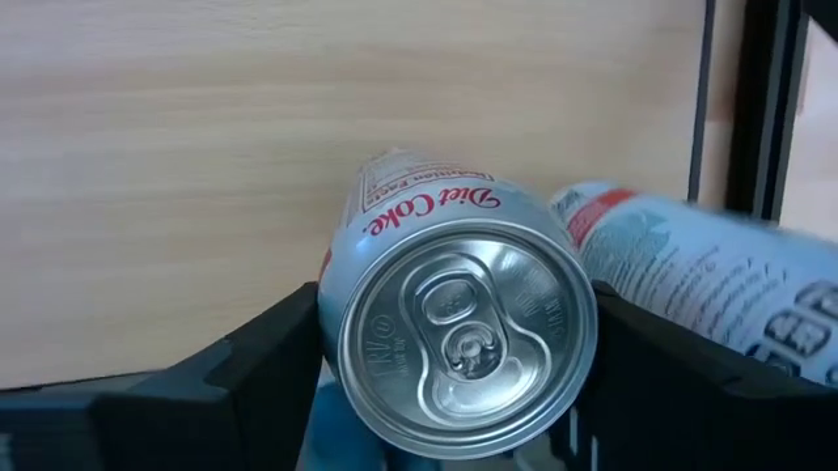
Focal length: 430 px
How far to the left or right of where the gripper is pointing is the Diet Coke can at pixel (452, 329)?
=> 0.003 m to the left
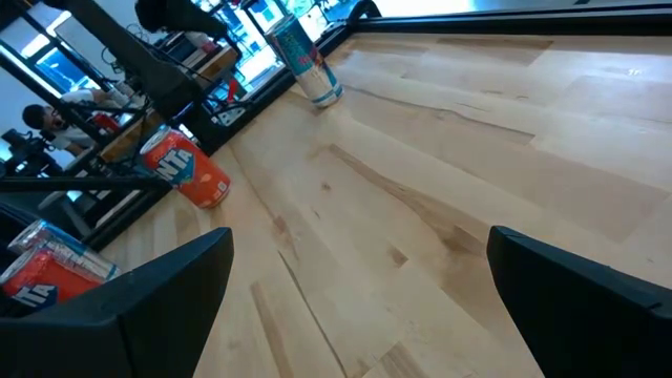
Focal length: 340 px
How far to the left or right of where the gripper is pointing is the slim can at pixel (305, 58)?
=> 0.051 m to the left
